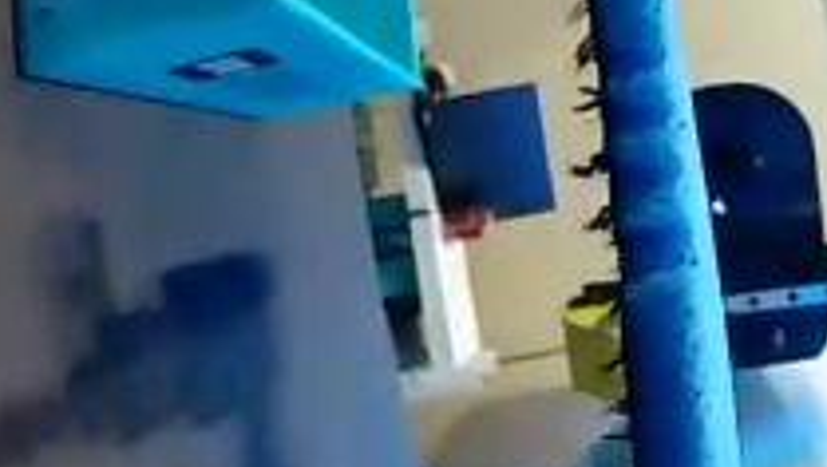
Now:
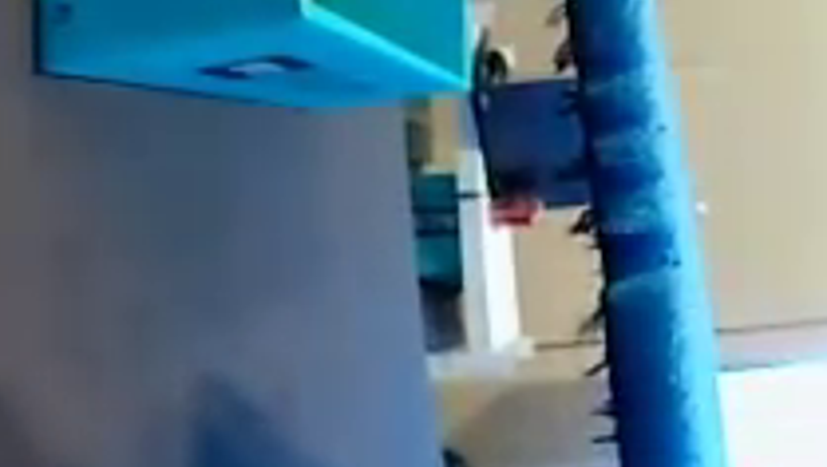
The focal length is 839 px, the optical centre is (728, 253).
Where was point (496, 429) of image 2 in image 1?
[469, 445]
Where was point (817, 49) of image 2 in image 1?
[750, 43]
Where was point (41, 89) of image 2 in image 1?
[21, 98]
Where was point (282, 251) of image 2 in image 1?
[254, 261]
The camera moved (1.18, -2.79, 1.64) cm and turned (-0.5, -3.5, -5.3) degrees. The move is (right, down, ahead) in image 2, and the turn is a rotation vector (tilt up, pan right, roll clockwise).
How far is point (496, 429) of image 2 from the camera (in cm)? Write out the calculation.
Match in image 1: (469, 445)
Lens distortion: too large to triangulate
Depth by eye ≈ 218.1 cm
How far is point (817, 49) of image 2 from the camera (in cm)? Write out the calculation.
Match in image 1: (750, 43)
Lens distortion: small
Without the rotation = (750, 43) rotated by (0.5, 3.5, 5.3) degrees = (821, 40)
Shift in y = 40 - 49 = -9 px, too small to triangulate
Depth by eye ≈ 248.0 cm
